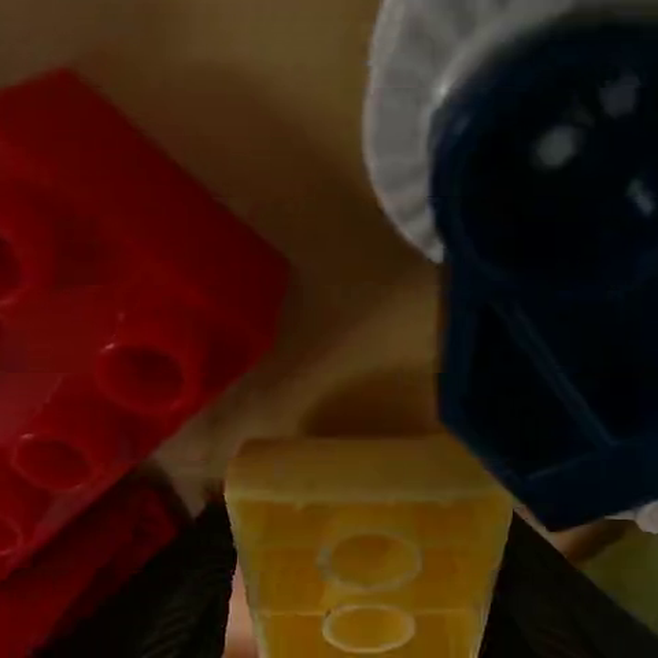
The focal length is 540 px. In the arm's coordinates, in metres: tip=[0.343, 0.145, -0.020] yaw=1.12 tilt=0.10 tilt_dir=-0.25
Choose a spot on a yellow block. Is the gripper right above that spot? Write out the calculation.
Yellow block: at (372, 550)
Going straight down, the gripper lands at: (351, 528)
Gap right in the picture: about 0.002 m
Gap up in the picture: about 0.019 m (measured parallel to the ground, though from here the point appears below the landing spot)
Picture right, in the arm's axes = (cos(yaw), sin(yaw)) = (cos(1.12), sin(1.12)) = (0.436, 0.900)
Picture up, in the arm's axes = (-sin(yaw), cos(yaw)) = (-0.900, 0.436)
Move = gap right * picture right + gap up * picture up = 0.002 * (0.436, 0.900) + 0.019 * (-0.900, 0.436) = (-0.016, 0.010) m
Goal = tip + move = (0.343, 0.145) + (-0.016, 0.010) = (0.327, 0.155) m
Length of the move = sqrt((-0.016)^2 + 0.010^2) = 0.019 m
Lined up (within 0.02 m)? 0.019 < 0.02, so yes
